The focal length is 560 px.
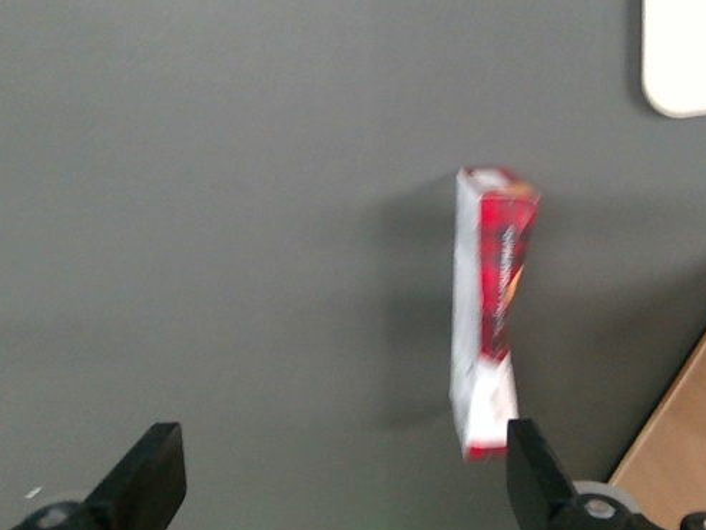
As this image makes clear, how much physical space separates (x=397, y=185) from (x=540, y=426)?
27.8 centimetres

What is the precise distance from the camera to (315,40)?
427 mm

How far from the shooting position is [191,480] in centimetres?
55.8

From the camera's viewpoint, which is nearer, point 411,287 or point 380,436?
point 411,287

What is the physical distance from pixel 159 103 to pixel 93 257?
0.144m

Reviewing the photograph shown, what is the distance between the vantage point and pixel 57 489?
22.06 inches

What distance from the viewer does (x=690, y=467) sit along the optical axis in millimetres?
461

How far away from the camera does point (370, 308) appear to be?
500mm

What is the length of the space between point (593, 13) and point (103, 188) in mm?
418

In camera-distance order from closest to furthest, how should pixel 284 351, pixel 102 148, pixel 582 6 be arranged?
pixel 582 6 < pixel 102 148 < pixel 284 351

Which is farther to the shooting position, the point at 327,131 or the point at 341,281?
the point at 341,281

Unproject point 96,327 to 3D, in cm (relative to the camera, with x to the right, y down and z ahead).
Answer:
(-22.6, 5.5, 50.5)

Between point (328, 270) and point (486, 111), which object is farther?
point (328, 270)

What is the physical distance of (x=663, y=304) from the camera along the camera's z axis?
498 mm

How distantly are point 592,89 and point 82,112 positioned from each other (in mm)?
410

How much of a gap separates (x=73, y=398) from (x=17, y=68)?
0.953 ft

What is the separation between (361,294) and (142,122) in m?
0.229

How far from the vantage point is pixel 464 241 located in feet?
1.416

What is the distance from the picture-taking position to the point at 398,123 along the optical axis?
0.448 metres

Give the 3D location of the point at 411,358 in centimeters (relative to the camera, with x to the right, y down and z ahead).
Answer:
(5.5, 8.7, 51.5)

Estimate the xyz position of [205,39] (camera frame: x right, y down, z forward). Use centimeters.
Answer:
(-11.3, -17.4, 42.7)

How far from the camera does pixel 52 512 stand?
0.109m

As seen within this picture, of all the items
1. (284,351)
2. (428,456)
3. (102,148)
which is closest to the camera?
(102,148)
